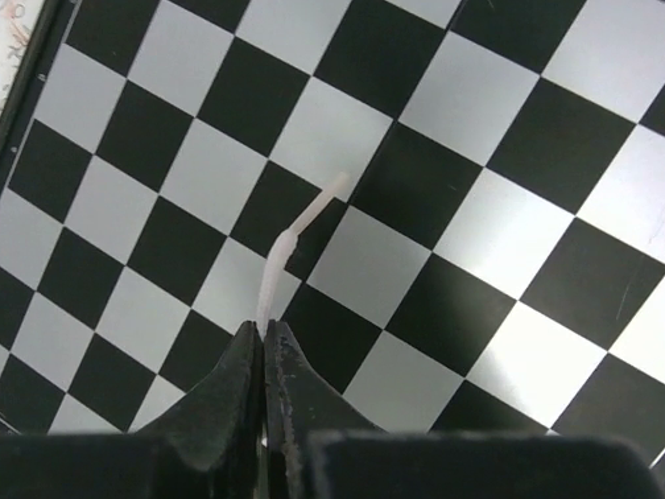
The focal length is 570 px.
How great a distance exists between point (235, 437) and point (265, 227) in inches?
6.25

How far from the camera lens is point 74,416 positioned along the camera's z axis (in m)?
0.256

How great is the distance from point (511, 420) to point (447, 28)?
14.7 centimetres

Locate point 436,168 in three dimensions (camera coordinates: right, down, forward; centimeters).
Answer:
(3.7, -3.0, 21.6)

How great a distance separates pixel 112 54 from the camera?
9.16 inches

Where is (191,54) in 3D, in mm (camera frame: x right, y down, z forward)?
(-57, -79, 227)

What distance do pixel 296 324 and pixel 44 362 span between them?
0.413 ft

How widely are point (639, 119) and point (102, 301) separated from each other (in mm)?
220

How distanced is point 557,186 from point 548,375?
69 mm

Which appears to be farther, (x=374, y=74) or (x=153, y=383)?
(x=153, y=383)

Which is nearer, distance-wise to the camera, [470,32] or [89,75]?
[470,32]

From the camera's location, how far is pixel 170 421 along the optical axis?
0.080 m

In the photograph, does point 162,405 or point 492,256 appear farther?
point 162,405

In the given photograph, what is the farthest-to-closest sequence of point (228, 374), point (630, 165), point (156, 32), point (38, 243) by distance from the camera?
point (38, 243) → point (156, 32) → point (630, 165) → point (228, 374)

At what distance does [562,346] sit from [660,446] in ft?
0.161

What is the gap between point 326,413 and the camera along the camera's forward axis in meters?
0.085

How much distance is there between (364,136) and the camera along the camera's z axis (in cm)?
21.9

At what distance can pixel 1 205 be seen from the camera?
0.822 ft

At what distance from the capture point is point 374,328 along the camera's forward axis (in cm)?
22.7

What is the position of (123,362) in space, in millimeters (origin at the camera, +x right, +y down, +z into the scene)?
(-95, 51, 248)

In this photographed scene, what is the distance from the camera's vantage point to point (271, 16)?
22.0 cm

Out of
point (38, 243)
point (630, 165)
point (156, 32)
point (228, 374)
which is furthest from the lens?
point (38, 243)

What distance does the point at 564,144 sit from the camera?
0.684 ft
